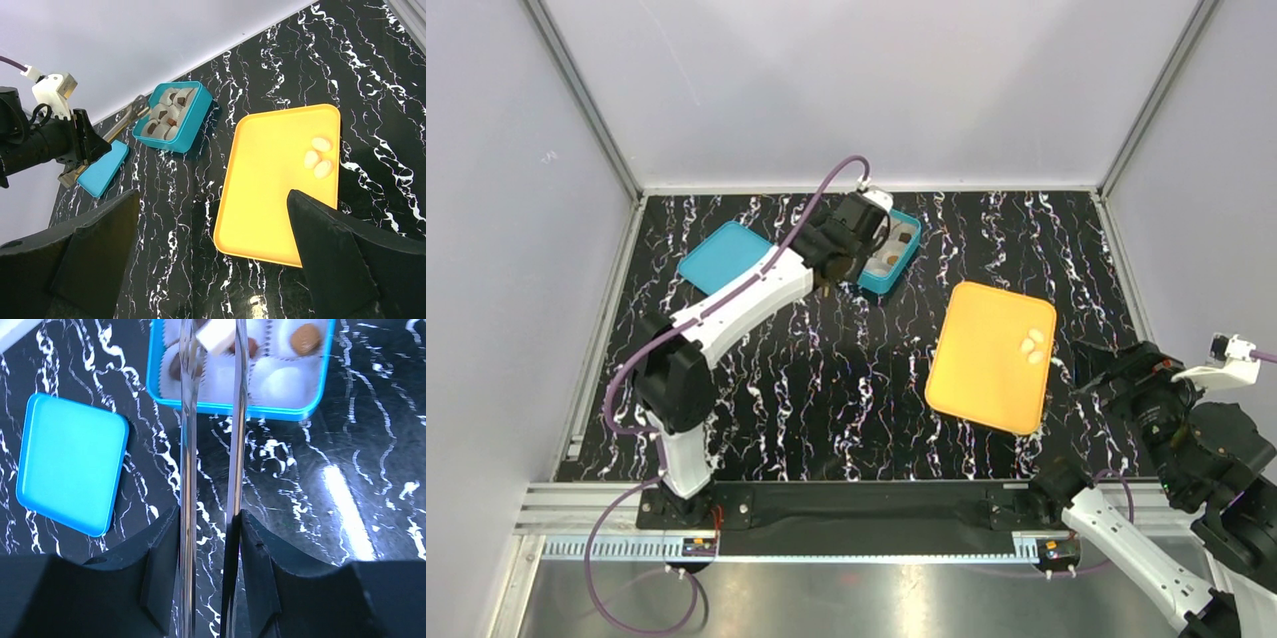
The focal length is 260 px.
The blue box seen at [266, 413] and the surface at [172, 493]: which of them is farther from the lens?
surface at [172, 493]
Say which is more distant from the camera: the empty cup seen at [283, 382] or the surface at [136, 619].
empty cup seen at [283, 382]
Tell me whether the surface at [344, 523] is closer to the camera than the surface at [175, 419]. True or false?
true
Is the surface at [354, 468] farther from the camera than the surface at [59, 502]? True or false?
false
